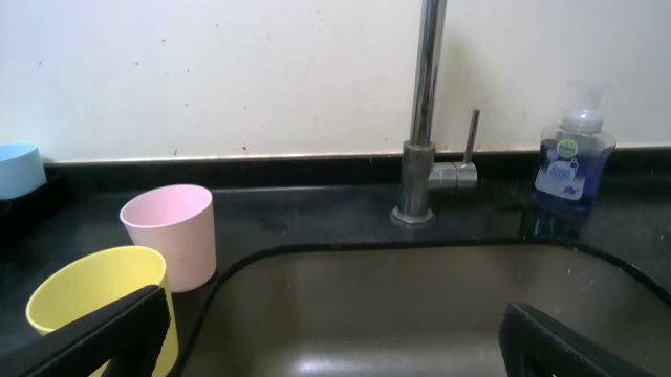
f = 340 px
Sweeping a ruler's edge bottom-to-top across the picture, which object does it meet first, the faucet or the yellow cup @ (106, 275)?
the yellow cup
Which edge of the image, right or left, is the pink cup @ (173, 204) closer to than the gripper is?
left
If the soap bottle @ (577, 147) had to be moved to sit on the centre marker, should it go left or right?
left
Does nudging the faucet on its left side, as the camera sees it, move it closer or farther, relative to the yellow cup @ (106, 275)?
farther
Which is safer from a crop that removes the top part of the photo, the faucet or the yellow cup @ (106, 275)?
the yellow cup
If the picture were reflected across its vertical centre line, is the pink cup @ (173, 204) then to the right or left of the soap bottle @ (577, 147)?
right
